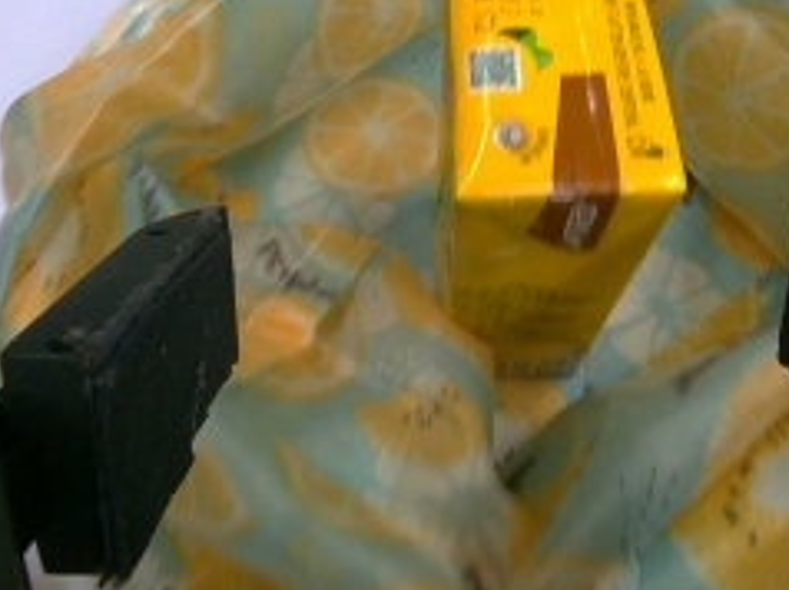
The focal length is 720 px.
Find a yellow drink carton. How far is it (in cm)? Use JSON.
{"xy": [561, 187], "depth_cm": 12.1}
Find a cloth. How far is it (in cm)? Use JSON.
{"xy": [402, 475], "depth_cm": 13.8}
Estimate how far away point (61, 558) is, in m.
0.07
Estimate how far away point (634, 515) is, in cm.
12.4
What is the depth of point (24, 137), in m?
0.16
